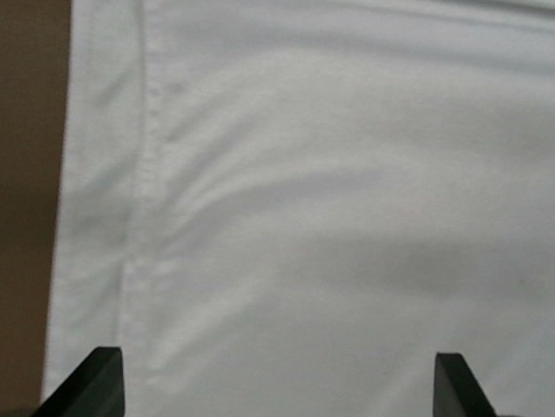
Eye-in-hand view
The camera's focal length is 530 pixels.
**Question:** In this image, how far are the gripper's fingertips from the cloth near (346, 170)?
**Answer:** 16.5 cm.

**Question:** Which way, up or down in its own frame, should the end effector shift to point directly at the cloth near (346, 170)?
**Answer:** Up.

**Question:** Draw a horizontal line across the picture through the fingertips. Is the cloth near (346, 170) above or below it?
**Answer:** Above.

